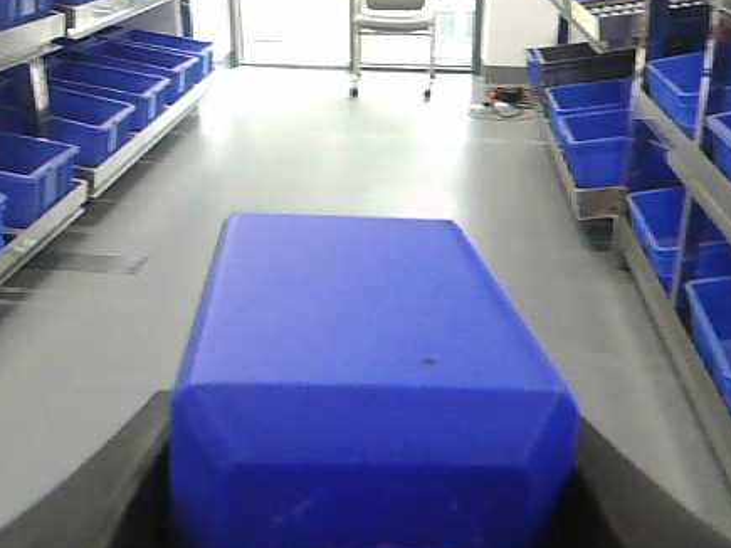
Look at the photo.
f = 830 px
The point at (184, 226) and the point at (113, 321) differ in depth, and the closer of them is the point at (113, 321).
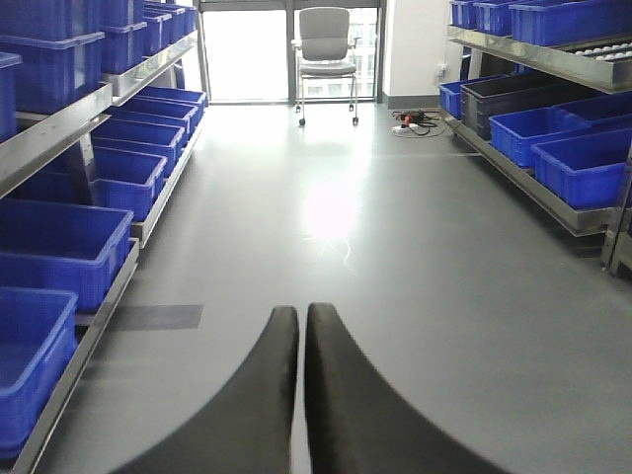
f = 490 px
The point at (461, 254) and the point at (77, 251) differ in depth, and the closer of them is the point at (77, 251).
